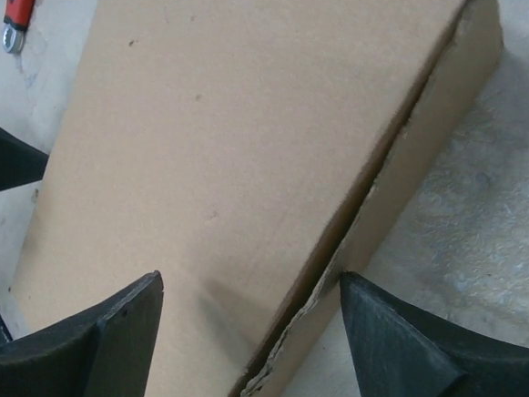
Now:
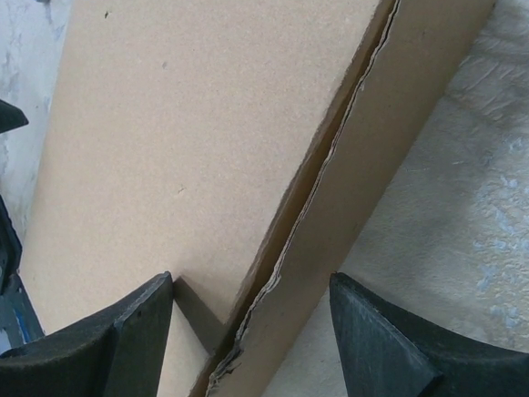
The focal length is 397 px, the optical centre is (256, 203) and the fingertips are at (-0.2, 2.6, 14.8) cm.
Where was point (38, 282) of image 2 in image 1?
[36, 301]
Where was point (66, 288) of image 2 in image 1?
[73, 307]
